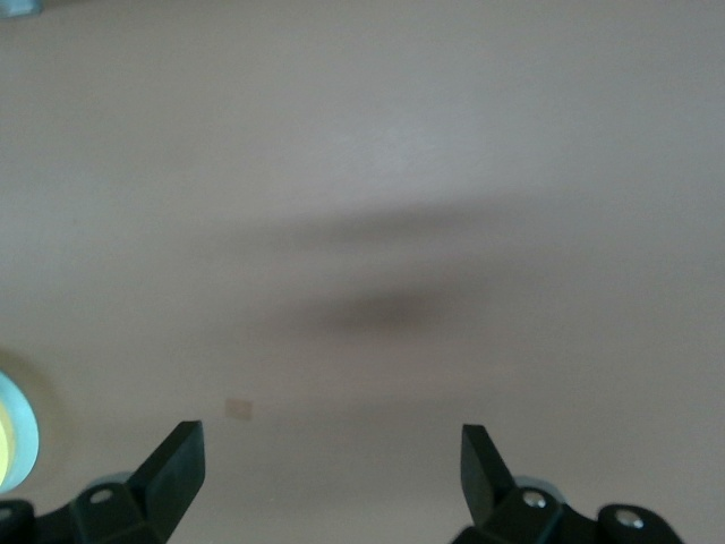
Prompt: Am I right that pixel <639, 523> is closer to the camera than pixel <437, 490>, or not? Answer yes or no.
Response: Yes.

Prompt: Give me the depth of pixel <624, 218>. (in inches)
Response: It's roughly 16.3 inches from the lens.

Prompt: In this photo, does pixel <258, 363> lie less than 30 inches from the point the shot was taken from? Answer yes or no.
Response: Yes.

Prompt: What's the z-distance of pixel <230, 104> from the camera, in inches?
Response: The depth is 16.6 inches.

